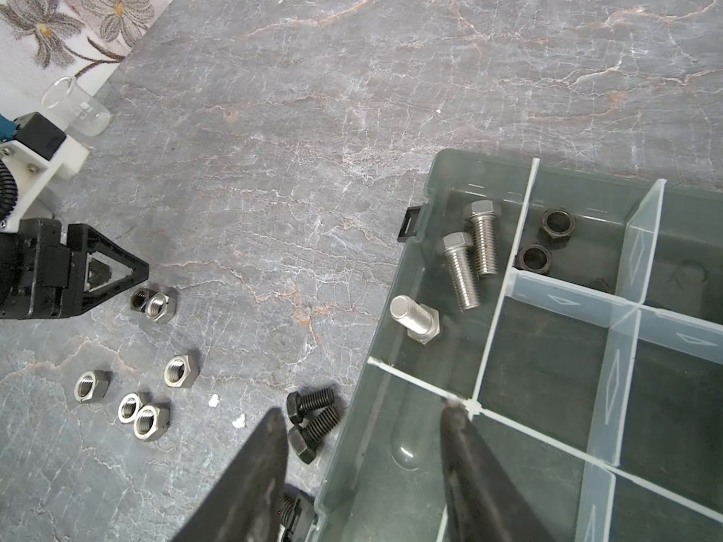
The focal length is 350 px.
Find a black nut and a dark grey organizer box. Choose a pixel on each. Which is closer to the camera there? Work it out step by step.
Black nut: at (555, 230), depth ≈ 25.4 cm
Dark grey organizer box: at (653, 446), depth ≈ 19.7 cm
Depths: 19.7 < 25.4
Closer: dark grey organizer box
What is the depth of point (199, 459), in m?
0.275
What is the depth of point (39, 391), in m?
0.353
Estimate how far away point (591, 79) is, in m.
0.295
